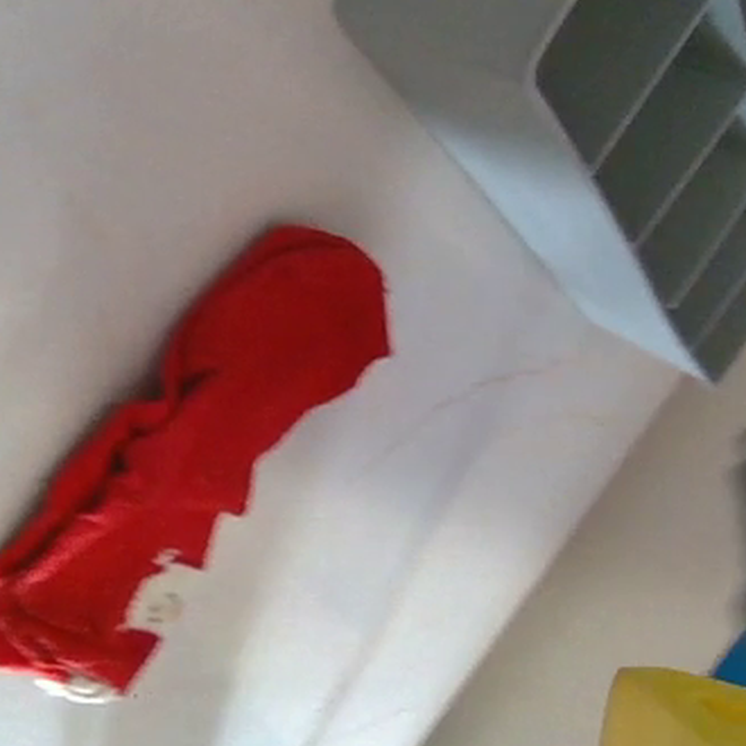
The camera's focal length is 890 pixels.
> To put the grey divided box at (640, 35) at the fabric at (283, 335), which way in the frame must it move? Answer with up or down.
down
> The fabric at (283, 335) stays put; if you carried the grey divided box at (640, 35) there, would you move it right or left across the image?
left
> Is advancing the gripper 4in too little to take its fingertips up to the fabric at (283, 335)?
yes
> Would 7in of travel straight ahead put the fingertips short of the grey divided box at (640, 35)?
yes
